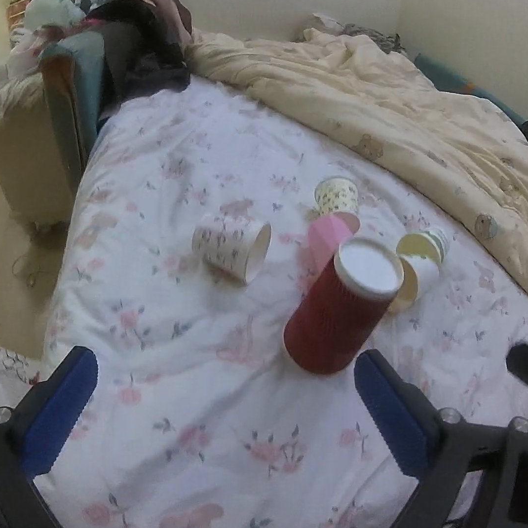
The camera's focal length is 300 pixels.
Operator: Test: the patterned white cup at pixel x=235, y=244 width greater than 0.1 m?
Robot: no
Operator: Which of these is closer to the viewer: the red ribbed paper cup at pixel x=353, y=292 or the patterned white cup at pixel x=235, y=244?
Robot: red ribbed paper cup
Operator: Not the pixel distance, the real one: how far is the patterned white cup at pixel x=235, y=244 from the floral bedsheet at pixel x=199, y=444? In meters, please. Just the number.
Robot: 0.198
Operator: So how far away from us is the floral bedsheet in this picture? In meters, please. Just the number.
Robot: 0.224
